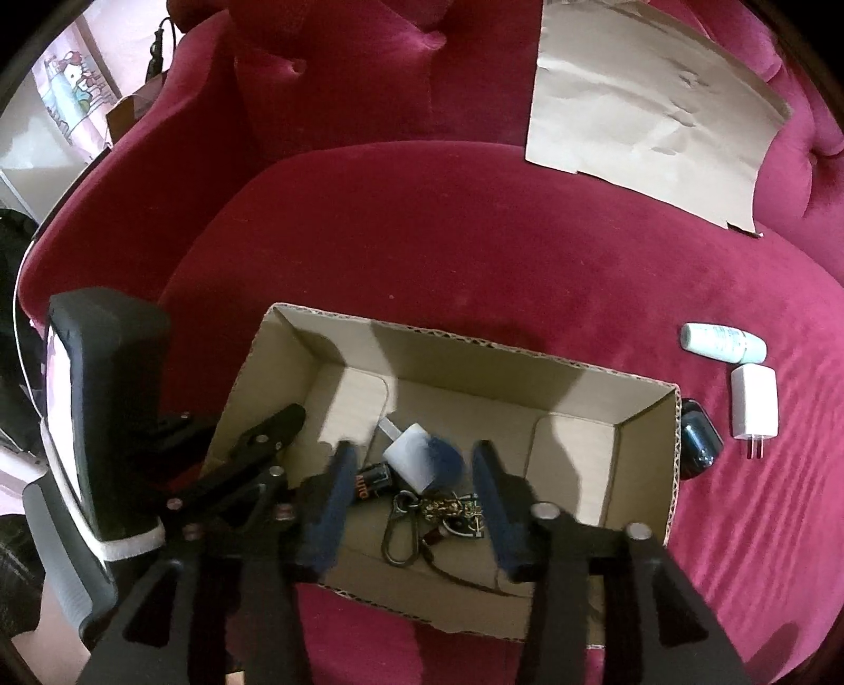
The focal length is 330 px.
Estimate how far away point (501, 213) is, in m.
0.25
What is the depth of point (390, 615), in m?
0.15
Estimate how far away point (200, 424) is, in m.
0.15
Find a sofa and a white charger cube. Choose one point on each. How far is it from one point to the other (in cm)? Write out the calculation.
Sofa: at (475, 236), depth ≈ 24.1 cm
White charger cube: at (409, 456), depth ≈ 16.0 cm
Difference in the image plane ≈ 15.6 cm
Depth difference = 24.1 - 16.0 = 8.1 cm
Total distance = √(difference in the image plane² + depth difference²) = √(15.6² + 8.1²) = 17.6 cm
